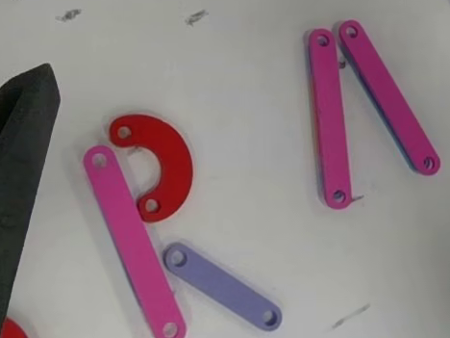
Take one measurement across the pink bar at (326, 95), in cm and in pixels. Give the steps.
Physical size ≈ 13.1 cm
Endpoints: (320, 29), (338, 209)
Size in the image = sqrt((338 - 320)^2 + (209 - 29)^2) = 181 px
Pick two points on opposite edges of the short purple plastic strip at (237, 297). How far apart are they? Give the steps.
Physical size ≈ 9.0 cm
Endpoints: (165, 250), (279, 325)
Size in the image = sqrt((279 - 165)^2 + (325 - 250)^2) = 136 px
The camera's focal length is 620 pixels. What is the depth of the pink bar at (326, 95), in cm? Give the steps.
Distance from the camera = focal length * physical size / size in the image = 620 * 13.1 / 181 = 44.9 cm
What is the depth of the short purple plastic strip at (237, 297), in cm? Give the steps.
Distance from the camera = focal length * physical size / size in the image = 620 * 9.0 / 136 = 41.0 cm
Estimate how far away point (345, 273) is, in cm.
43.1
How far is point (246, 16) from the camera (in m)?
0.451
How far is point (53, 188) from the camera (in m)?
0.384
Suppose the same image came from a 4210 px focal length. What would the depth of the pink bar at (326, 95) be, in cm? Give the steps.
Distance from the camera = focal length * physical size / size in the image = 4210 * 13.1 / 181 = 304.7 cm
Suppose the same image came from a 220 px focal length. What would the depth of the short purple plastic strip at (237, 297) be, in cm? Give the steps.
Distance from the camera = focal length * physical size / size in the image = 220 * 9.0 / 136 = 14.6 cm
